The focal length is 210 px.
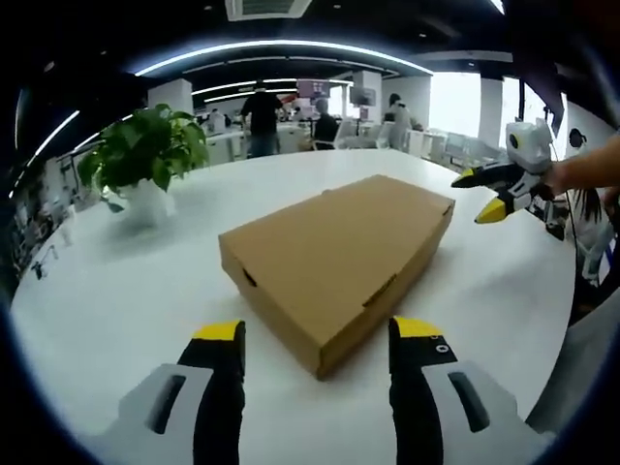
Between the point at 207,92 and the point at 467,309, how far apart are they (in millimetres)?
7317

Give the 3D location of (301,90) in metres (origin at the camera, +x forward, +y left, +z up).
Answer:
(2.725, 0.258, 2.247)

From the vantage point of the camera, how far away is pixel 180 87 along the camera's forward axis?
3.288 meters

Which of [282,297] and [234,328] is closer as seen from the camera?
[234,328]

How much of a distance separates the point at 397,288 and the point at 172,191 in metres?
0.789

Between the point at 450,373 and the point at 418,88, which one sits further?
the point at 418,88

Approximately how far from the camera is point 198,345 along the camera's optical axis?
72 mm

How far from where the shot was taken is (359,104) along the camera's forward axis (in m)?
3.179

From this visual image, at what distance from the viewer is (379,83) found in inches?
198.91

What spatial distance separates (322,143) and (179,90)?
4.282m

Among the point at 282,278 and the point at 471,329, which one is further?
the point at 471,329

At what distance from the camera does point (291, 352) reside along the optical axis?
179 mm

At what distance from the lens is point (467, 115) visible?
3321 millimetres

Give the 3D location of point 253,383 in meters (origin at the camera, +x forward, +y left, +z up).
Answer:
(0.147, 0.061, -0.144)

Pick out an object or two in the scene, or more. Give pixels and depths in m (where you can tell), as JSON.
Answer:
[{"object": "white table", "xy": [116, 291]}, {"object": "closed shoe box", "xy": [339, 252], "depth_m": 0.173}]

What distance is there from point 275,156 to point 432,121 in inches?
209.82

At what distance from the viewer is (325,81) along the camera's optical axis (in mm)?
2812

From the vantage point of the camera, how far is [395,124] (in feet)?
9.662
